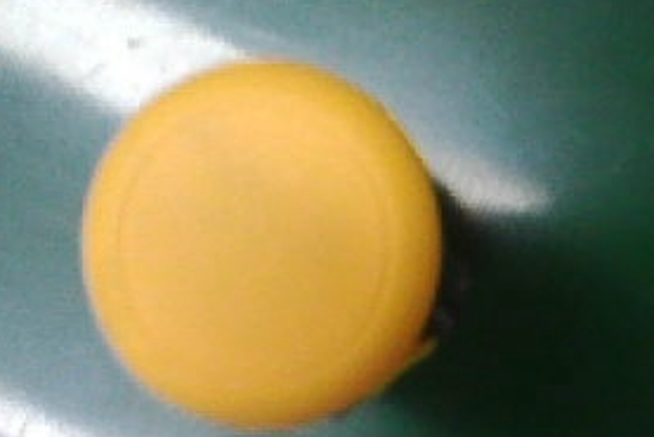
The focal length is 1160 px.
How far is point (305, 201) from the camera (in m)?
0.109
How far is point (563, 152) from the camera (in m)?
0.193
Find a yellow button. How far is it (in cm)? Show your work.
Location: (263, 227)
Endpoints: (262, 62), (262, 426)
Apparent span = 426 - 62 = 364 px
True span ≈ 3.5 cm
Distance = focal length × true span / apparent span = 1160 × 3.5 / 364 = 11.2 cm
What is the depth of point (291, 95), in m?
0.110
